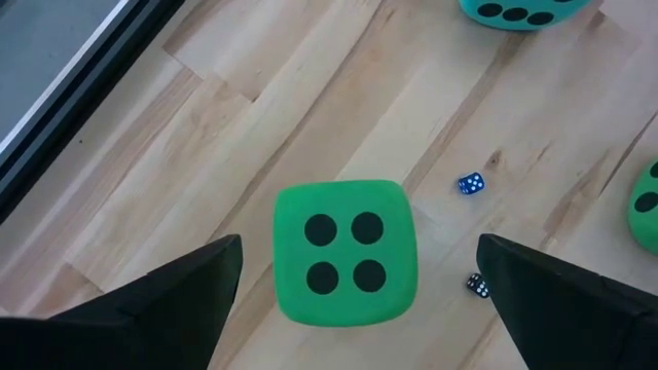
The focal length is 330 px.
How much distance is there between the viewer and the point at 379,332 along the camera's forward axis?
0.832 feet

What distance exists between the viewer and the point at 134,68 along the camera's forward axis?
264mm

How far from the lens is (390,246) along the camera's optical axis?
7.01 inches

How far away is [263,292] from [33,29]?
0.967 ft

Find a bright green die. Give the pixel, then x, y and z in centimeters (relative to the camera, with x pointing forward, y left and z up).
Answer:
(344, 252), at (17.8, -0.7, -3.4)

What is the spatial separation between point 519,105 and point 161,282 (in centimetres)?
28.3

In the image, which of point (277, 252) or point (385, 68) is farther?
point (385, 68)

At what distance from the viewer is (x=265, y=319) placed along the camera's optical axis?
253mm

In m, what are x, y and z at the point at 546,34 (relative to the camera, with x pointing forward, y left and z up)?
(0.269, -0.175, 0.125)

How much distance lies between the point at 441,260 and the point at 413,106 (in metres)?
0.123

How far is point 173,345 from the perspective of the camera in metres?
0.069

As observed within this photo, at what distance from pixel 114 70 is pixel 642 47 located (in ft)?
1.386

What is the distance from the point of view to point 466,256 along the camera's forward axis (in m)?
0.258

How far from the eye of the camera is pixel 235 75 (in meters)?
0.264

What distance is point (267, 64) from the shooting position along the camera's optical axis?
0.265 metres

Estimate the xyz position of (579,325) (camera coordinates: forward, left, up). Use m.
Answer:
(0.069, -0.052, -0.029)

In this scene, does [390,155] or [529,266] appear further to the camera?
[390,155]
